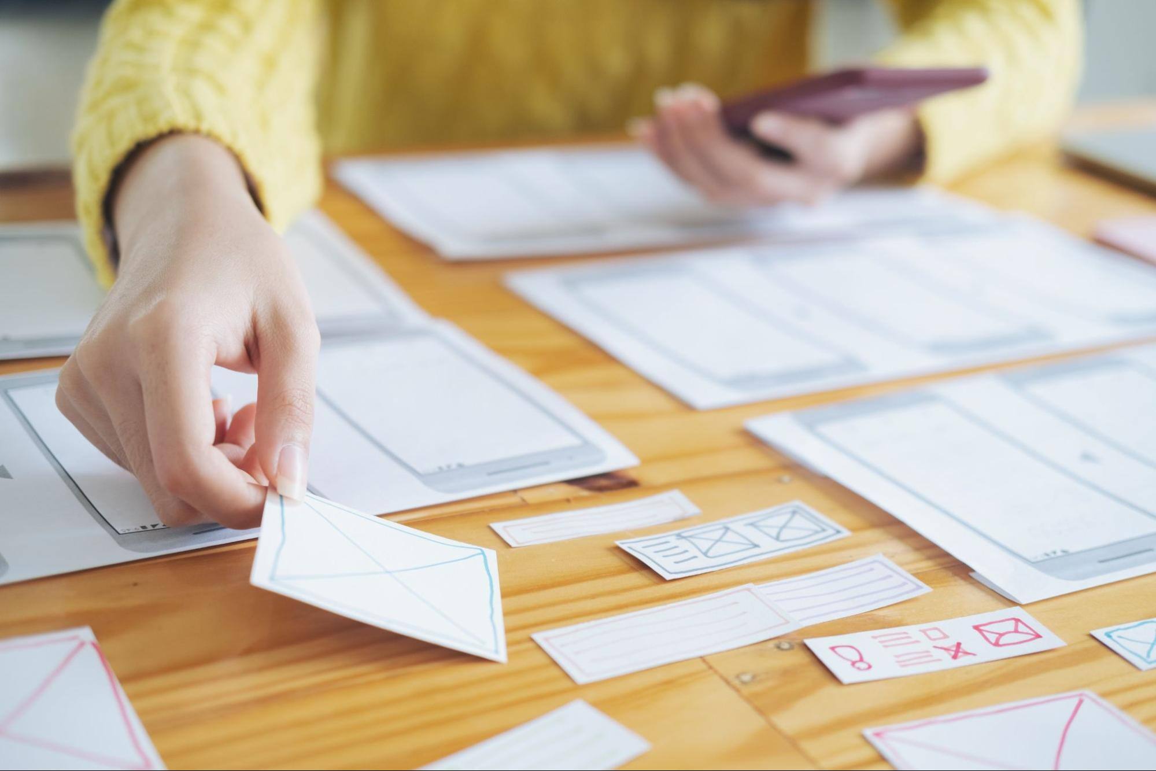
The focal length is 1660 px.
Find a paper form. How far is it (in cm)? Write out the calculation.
Location: (602, 206)
Edges: (334, 173), (991, 215)
Span in the image = √((991 − 334)² + (215 − 173)²) = 658 px
Real span ≈ 29.0 cm
Distance from the camera = focal length × real span ÷ span in the image = 1660 × 29.0 ÷ 658 = 73.2 cm
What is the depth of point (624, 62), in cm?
90.6
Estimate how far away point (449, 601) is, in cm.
42.7
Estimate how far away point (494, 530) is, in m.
0.464
